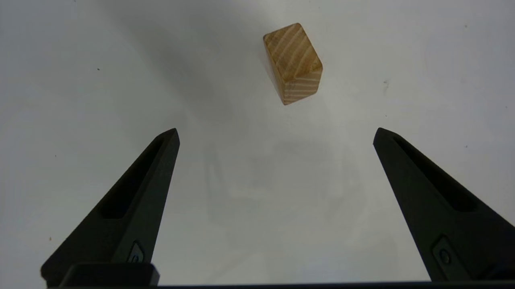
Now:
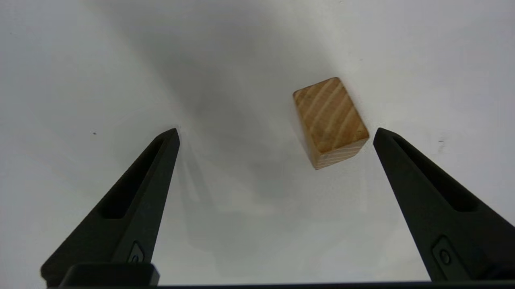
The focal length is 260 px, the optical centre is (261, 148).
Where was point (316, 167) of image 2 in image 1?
[284, 102]
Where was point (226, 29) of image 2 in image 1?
out of view
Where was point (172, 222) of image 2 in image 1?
hidden
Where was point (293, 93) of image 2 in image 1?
[263, 36]
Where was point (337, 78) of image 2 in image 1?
[298, 24]
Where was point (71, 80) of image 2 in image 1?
[79, 20]
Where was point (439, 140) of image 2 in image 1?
[384, 81]
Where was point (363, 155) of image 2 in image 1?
[323, 93]
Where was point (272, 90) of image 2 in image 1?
[246, 33]
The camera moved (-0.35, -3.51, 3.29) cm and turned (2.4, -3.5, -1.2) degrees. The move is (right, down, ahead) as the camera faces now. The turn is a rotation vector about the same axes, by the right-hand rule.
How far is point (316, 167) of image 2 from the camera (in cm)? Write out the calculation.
In image 1: (284, 102)
Lens distortion: small
Corrected for the turn = (284, 102) rotated by (-2.4, 3.5, 1.2) degrees = (301, 114)
Disparity in y = 114 − 167 = -53 px
Pixels from centre = 114 − 148 = -34 px
Depth = (focal length × move down − pixels from centre × move ahead) ÷ disparity = (260 × (-3.51) − (-34) × 3.29) ÷ (-53) = (-912.6 − (-111.86)) ÷ (-53) = -800.74 ÷ (-53) = 15.1 cm
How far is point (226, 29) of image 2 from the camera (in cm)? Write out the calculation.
In image 1: out of view, so can't triangulate
Depth by eye ≈ 11.4 cm
